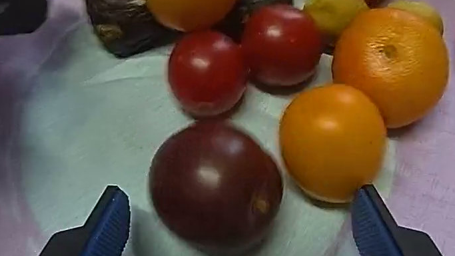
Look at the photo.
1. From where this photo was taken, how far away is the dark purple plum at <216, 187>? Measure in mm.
Around 105 millimeters
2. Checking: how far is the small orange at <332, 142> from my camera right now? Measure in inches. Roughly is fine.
Around 5 inches
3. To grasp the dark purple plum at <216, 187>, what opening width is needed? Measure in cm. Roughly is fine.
Around 4 centimeters
